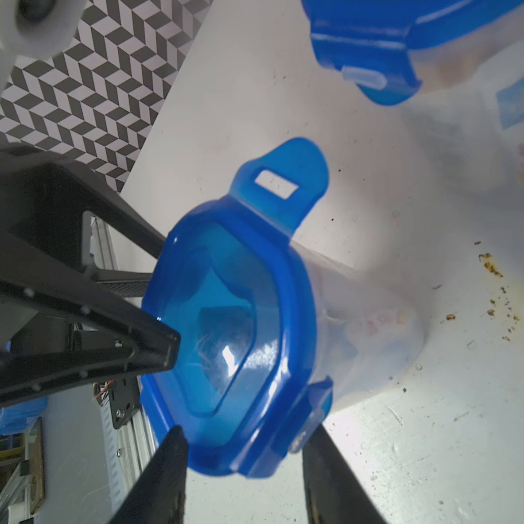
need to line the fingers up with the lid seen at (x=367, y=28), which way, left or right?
Right.

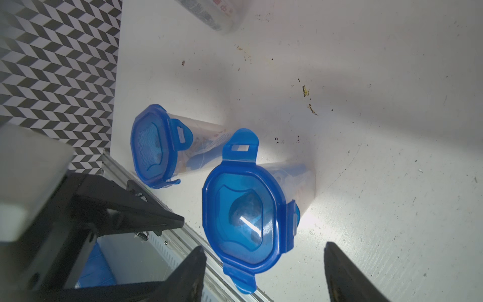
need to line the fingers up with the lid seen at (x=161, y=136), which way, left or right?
Left.

